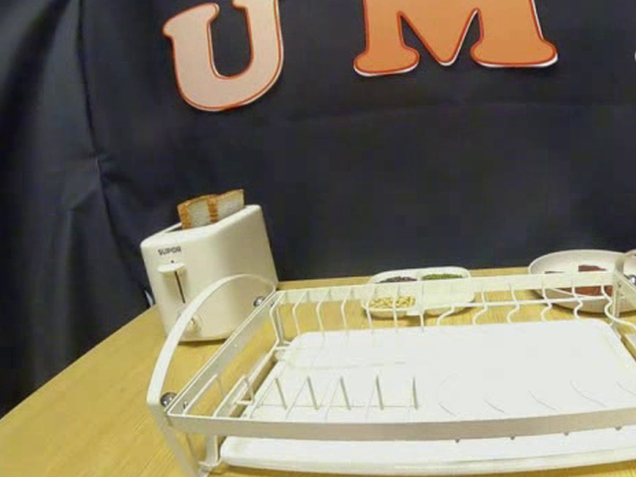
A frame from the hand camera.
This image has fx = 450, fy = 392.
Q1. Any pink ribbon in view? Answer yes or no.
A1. No.

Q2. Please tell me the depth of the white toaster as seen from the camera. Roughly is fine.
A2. 0.54 m.

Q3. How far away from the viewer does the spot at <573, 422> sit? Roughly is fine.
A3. 0.21 m.

